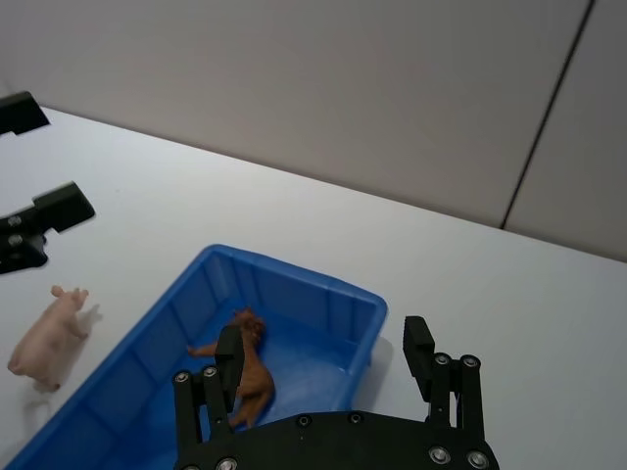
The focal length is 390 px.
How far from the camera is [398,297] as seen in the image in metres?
0.399

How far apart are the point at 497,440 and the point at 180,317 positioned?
0.279 meters

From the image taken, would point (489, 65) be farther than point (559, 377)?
Yes

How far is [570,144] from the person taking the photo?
0.392 m

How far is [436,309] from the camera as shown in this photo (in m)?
0.387

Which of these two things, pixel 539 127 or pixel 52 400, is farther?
pixel 539 127

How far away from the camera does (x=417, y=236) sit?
45.8cm

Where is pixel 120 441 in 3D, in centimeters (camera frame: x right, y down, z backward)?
(-15.5, 16.4, -30.2)

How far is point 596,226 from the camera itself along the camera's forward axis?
0.430 metres

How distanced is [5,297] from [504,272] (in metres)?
0.546

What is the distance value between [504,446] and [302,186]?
369mm

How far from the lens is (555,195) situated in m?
0.429

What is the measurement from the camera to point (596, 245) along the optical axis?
1.453 feet

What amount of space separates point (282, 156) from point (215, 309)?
276 mm

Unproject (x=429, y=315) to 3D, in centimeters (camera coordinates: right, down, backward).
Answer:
(11.3, 8.1, -38.2)

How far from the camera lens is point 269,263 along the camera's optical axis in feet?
1.125

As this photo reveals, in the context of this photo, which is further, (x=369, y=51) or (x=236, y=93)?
(x=236, y=93)

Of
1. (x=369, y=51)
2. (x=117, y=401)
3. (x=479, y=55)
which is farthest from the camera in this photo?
(x=369, y=51)

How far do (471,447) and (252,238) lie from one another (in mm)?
386

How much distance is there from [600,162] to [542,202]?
2.77 inches

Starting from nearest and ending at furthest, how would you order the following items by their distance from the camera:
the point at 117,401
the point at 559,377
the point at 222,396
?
the point at 222,396 < the point at 117,401 < the point at 559,377

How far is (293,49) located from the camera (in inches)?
18.47

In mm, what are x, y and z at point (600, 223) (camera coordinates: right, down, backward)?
(318, -12, -427)
